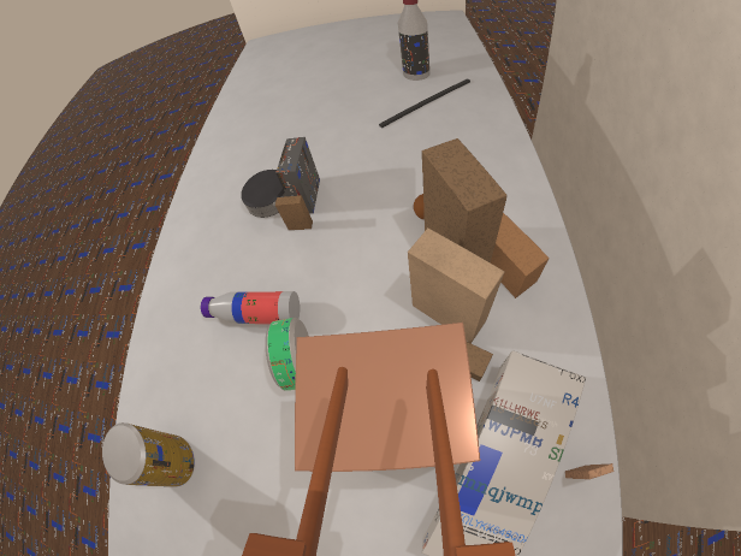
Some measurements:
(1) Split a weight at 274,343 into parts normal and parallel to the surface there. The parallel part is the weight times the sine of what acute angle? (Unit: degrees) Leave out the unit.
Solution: 0
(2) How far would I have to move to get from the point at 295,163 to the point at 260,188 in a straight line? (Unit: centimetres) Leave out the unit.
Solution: 10.9
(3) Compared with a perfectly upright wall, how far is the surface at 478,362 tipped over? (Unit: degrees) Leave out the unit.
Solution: 90
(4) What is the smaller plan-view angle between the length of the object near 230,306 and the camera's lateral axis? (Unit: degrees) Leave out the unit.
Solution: 3
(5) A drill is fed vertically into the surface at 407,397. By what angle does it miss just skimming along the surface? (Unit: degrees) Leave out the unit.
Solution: 90
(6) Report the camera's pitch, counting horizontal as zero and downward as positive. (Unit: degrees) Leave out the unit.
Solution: 61
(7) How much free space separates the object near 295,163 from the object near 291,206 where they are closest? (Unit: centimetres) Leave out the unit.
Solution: 1.6
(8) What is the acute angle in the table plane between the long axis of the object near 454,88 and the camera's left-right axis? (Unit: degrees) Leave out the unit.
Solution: 36
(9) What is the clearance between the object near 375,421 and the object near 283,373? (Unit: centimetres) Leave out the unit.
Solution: 5.3
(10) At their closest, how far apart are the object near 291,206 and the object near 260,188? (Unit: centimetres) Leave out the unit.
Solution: 3.0
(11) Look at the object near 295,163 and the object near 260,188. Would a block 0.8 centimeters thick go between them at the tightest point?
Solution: Yes
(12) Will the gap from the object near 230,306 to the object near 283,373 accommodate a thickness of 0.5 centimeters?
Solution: Yes
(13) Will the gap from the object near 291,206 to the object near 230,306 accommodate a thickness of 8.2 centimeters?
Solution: Yes
